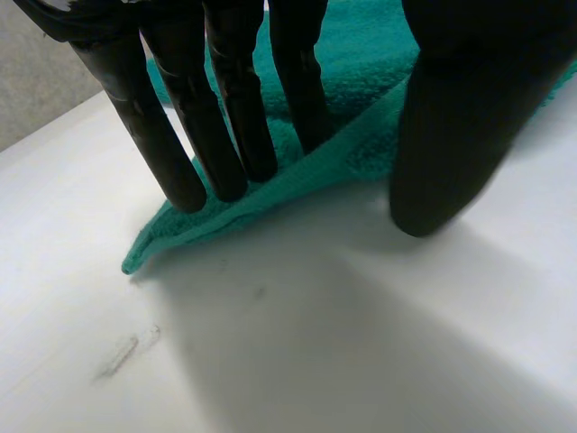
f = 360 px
<question>In this picture, how far from the camera is the surface at <46, 78>?</question>
<answer>About 53.4 centimeters from the camera.</answer>
<question>Say the depth of the surface at <513, 382>.</question>
<answer>It's 8.8 centimeters away.</answer>
<question>Determine the distance from the surface at <241, 342> to the surface at <513, 382>.</question>
<answer>8.0 centimeters or so.</answer>
<question>is the surface at <230, 244> further away than 9 centimeters from cam
(Y/N)</question>
<answer>Y</answer>
